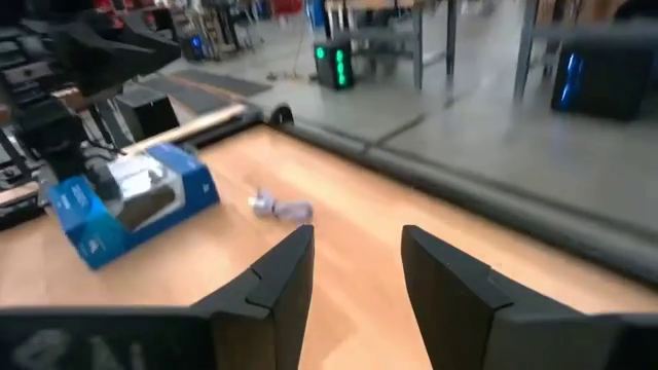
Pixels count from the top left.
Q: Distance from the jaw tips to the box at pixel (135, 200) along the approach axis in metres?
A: ~0.305 meters
